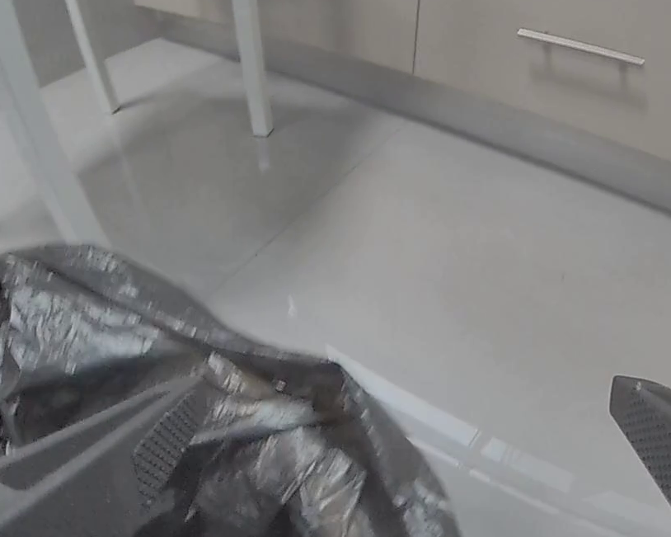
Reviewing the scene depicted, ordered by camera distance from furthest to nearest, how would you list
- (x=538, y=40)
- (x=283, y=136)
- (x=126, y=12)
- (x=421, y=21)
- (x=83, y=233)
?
(x=126, y=12) → (x=283, y=136) → (x=421, y=21) → (x=538, y=40) → (x=83, y=233)

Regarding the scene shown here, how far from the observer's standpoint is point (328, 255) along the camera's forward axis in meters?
0.509

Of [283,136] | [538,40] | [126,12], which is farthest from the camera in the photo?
[126,12]

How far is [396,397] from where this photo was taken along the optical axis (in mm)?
392

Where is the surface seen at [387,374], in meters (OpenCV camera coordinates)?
(0.048, 0.102, 0.408)

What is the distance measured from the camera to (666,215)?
514 millimetres

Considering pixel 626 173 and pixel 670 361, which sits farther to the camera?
pixel 626 173

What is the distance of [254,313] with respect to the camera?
460 mm

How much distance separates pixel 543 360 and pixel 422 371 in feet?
0.404

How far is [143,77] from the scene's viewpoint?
85.2 centimetres

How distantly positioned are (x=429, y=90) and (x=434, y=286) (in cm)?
36.3

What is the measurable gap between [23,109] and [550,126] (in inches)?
24.87

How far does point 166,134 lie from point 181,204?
202mm

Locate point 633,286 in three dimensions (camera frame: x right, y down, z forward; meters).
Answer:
(0.355, 0.037, 0.445)

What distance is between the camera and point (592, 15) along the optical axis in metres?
0.370

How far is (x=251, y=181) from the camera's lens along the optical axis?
0.607 m

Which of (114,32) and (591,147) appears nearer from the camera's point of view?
(591,147)

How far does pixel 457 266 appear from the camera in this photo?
19.28 inches

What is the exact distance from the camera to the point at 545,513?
12.23 inches

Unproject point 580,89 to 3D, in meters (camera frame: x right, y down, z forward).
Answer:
(0.302, -0.212, 0.438)

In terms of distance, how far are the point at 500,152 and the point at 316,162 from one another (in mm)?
297

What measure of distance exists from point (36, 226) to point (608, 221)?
803 mm

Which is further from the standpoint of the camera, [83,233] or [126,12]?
[126,12]
